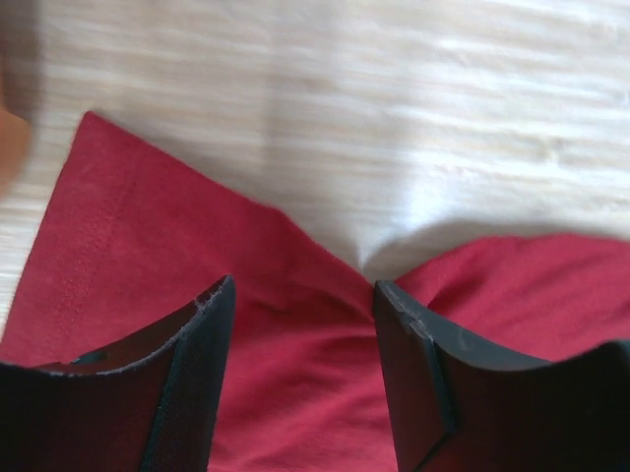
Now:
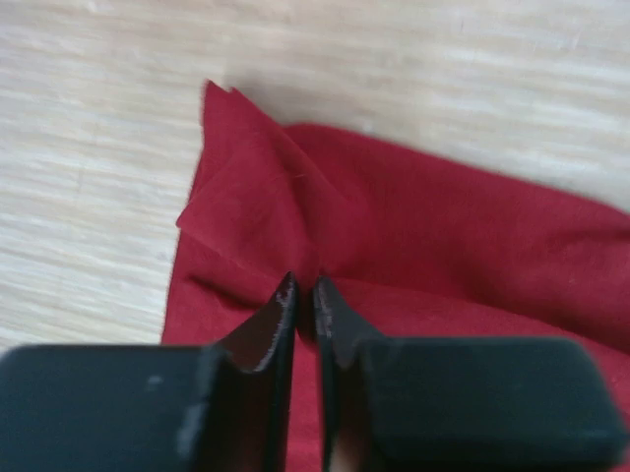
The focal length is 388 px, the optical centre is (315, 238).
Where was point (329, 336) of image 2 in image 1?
on the gripper
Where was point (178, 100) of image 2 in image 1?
out of view
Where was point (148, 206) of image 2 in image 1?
out of view
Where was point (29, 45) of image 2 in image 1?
out of view
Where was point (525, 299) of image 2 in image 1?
out of view
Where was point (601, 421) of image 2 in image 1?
on the gripper
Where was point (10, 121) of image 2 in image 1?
out of view
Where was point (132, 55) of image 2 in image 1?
out of view
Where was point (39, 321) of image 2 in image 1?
out of view
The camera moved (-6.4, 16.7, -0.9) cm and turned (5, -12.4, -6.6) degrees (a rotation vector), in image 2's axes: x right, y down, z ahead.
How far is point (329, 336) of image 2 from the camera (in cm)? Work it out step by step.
In image 1: it moves with the camera, so can't triangulate
Depth ≈ 8.8 cm
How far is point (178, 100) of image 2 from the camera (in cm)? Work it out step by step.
In image 1: out of view, so can't triangulate
Depth ≈ 20.6 cm
